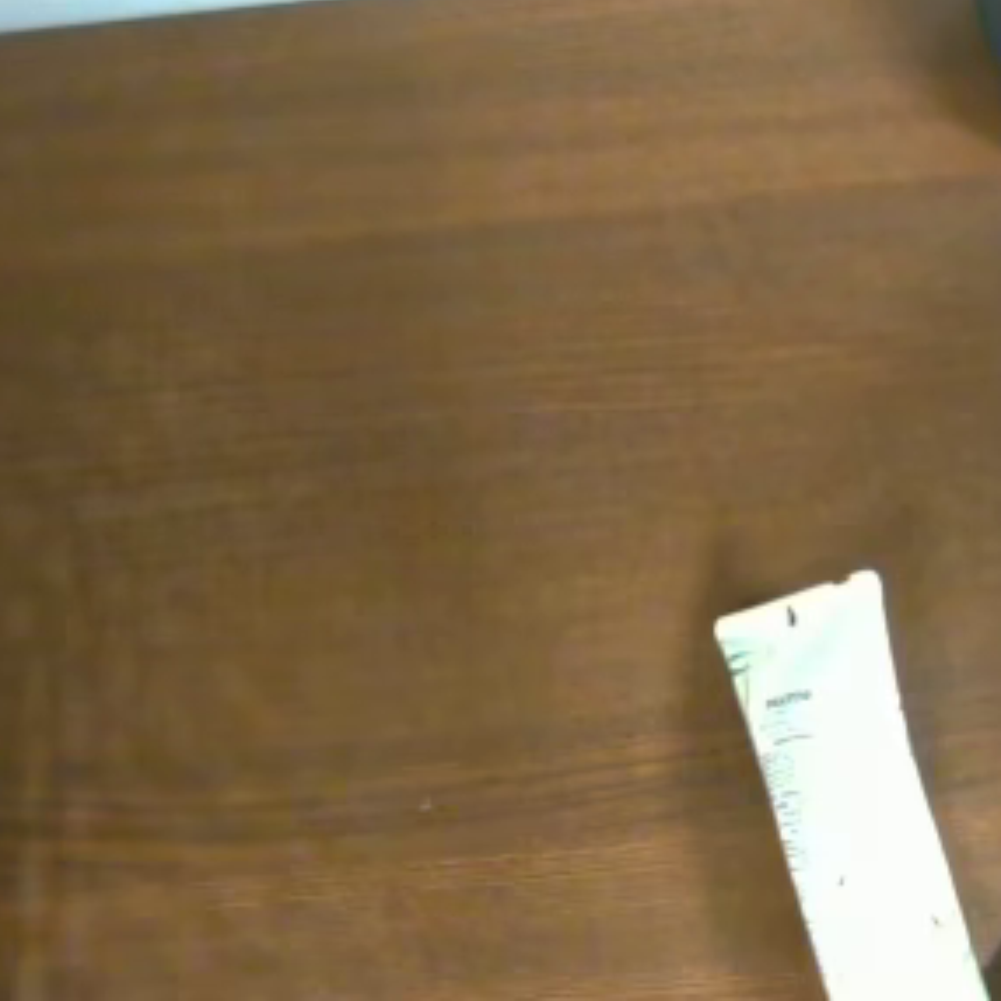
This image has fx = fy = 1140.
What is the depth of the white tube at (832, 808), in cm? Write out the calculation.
Actual size: about 5.5 cm
Opposite edges: (779, 822), (921, 786)
Apparent size = sqrt((921 - 779)^2 + (822 - 786)^2) = 146 px
Depth = focal length * actual size / apparent size = 1140 * 5.5 / 146 = 42.9 cm
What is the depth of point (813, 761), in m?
0.426
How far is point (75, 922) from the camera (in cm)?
43.6
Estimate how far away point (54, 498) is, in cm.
50.8
